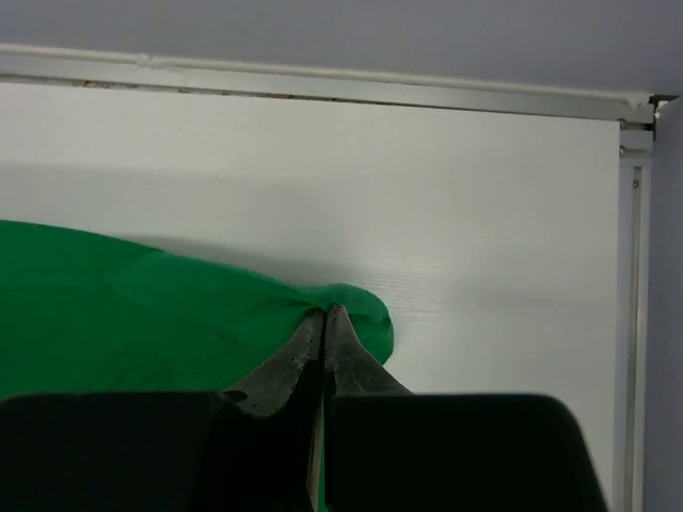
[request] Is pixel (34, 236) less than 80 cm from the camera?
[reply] Yes
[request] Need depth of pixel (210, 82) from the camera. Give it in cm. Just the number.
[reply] 43.0
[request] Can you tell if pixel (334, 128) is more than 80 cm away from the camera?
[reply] No
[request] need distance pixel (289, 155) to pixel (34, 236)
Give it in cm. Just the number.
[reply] 24.8
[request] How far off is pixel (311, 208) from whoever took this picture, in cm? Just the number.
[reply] 42.1
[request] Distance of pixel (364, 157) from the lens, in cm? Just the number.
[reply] 42.7
